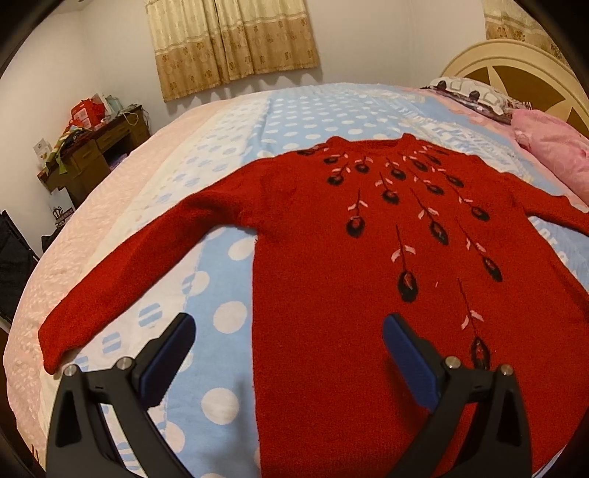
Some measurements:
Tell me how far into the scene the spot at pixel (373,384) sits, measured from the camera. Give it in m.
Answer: 0.120 meters.
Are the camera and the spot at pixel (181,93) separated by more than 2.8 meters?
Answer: No.
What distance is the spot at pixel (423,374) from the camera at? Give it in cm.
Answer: 6.4 centimeters.
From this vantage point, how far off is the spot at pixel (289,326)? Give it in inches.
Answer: 6.1 inches.
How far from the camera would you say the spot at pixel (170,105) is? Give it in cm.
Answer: 172.7 centimeters.
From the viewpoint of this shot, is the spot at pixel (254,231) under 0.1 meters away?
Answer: No.
